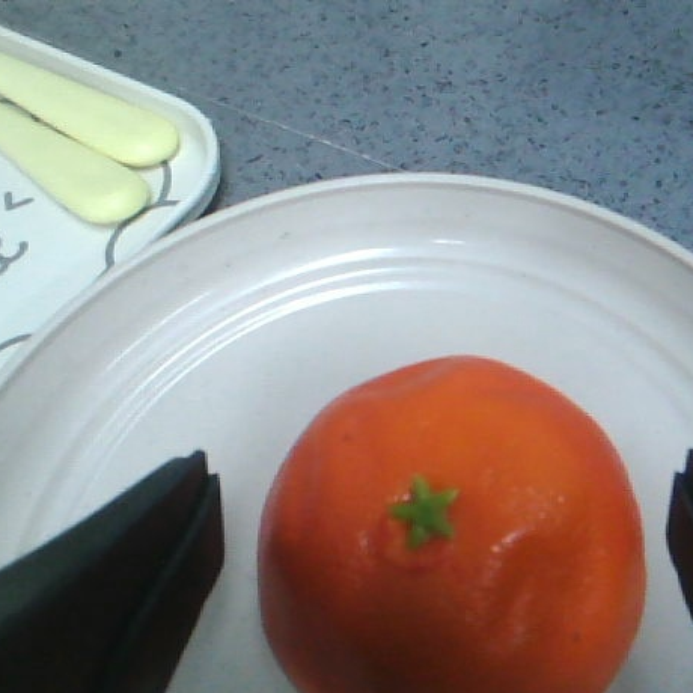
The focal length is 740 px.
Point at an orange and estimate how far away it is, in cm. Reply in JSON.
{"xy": [449, 589], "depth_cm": 10.8}
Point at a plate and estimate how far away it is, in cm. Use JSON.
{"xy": [413, 288], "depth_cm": 20.0}
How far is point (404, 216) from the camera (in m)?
0.20
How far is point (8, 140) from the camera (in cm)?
23.8
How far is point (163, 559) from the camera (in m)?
0.09
